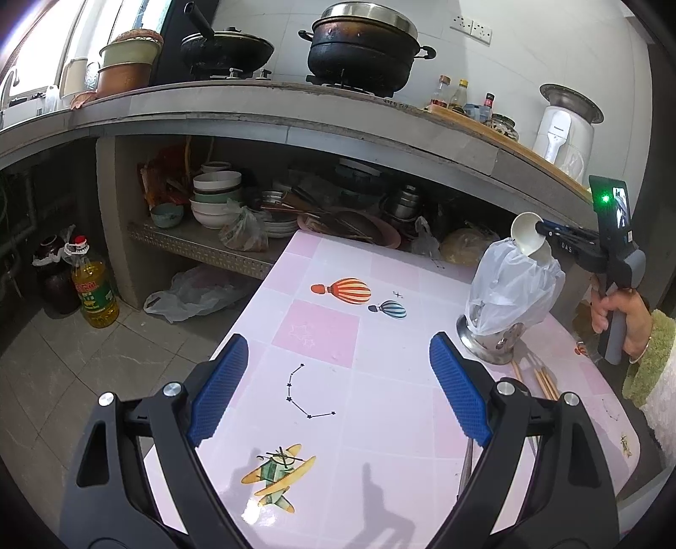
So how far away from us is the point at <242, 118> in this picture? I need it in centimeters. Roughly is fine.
39 cm
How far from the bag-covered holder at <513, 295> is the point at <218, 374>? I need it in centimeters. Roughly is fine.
34 cm
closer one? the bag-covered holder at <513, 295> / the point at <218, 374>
the point at <218, 374>
